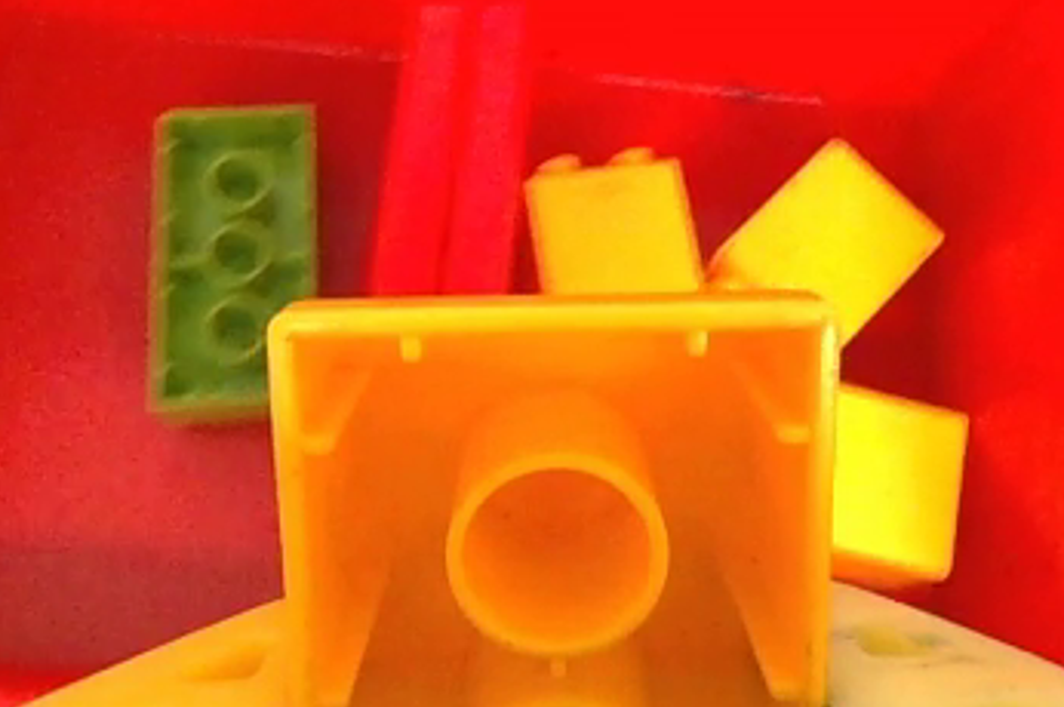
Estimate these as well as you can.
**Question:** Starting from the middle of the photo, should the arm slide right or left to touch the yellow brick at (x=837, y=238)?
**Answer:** right

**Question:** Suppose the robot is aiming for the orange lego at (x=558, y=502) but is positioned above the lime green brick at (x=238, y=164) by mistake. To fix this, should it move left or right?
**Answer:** right

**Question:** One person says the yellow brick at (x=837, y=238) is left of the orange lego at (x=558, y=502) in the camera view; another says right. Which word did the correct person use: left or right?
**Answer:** right

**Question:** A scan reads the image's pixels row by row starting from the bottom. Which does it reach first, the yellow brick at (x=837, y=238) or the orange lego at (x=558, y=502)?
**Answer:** the orange lego

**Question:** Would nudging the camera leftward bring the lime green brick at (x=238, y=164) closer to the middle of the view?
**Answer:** yes

